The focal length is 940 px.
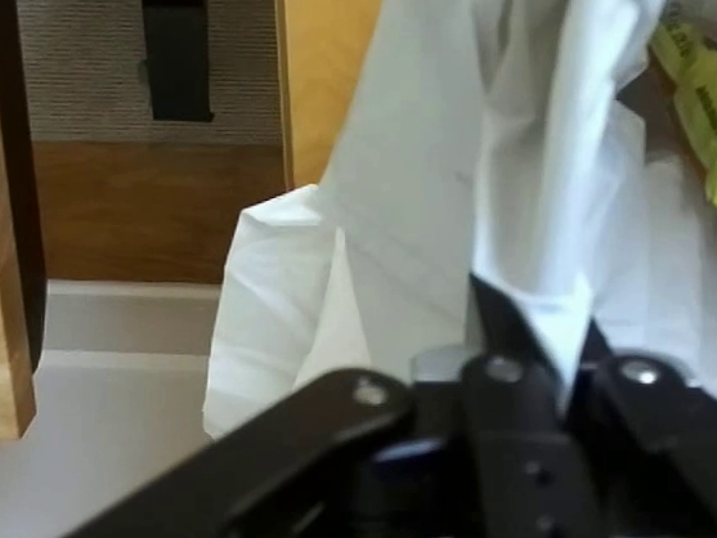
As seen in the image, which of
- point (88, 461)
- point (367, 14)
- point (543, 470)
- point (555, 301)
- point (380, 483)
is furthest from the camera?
point (88, 461)

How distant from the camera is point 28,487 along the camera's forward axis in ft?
3.241

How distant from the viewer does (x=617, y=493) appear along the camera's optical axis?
12.8 centimetres

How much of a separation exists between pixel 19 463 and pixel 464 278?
3.118 ft

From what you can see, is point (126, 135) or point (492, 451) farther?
point (126, 135)

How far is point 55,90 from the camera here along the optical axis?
121.5 centimetres

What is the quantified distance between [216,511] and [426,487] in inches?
1.37

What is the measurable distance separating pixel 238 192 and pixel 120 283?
23.0 cm

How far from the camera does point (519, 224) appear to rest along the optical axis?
0.152 meters

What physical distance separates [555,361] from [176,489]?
63mm

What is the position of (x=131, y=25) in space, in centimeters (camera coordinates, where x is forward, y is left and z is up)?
(115.5, 28.0, 30.2)

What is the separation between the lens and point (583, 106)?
13.8 cm

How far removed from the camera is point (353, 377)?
12.3 centimetres

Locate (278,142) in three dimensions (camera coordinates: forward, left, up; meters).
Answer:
(1.223, 0.104, 0.166)

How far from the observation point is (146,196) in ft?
4.203

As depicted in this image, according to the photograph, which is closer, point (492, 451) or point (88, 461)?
point (492, 451)

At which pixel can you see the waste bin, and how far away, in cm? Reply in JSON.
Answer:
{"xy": [556, 117], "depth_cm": 14.1}

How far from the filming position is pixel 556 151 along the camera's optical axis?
14.1 cm
